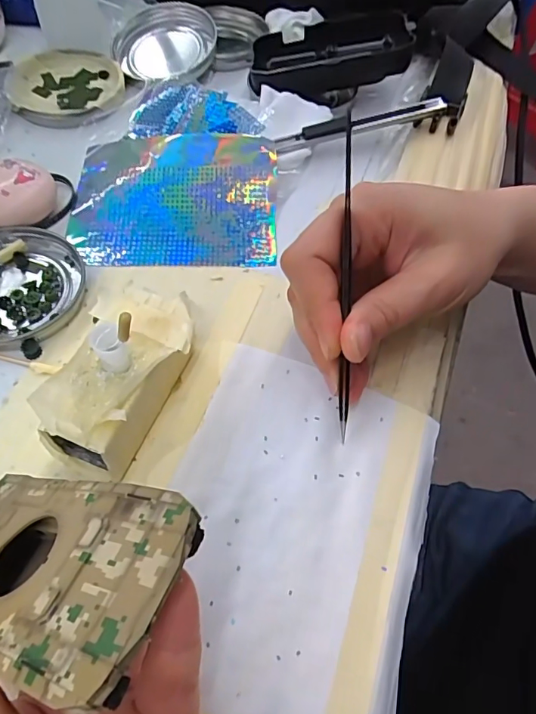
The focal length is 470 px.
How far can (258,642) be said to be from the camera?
16.8 cm

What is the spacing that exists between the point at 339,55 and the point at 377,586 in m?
0.368

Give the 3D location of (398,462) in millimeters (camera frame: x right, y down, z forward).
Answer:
(59, 49, 212)

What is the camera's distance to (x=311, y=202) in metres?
0.310

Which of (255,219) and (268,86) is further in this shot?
(268,86)

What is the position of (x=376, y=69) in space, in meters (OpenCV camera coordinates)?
(0.073, -0.192, 0.347)

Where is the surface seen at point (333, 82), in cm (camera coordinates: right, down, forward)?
(4.5, -18.9, 35.7)

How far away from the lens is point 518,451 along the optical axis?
1061mm

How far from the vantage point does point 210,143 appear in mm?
319

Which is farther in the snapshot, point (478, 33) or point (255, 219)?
point (478, 33)

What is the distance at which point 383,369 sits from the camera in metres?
0.241

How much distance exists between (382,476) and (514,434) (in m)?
1.008

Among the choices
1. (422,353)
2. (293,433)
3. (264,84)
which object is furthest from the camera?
(264,84)

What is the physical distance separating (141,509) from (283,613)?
0.095 metres

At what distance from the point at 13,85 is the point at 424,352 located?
33.5cm

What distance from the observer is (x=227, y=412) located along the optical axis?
0.733 ft

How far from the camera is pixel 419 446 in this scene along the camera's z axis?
0.219m

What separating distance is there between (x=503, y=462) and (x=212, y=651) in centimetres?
105.6

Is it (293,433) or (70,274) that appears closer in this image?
(293,433)

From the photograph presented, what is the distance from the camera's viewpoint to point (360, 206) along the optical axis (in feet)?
0.660

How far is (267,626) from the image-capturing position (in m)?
0.171

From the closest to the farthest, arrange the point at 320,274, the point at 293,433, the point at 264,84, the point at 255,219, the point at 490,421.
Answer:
1. the point at 320,274
2. the point at 293,433
3. the point at 255,219
4. the point at 264,84
5. the point at 490,421

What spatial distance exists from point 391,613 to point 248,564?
0.060m
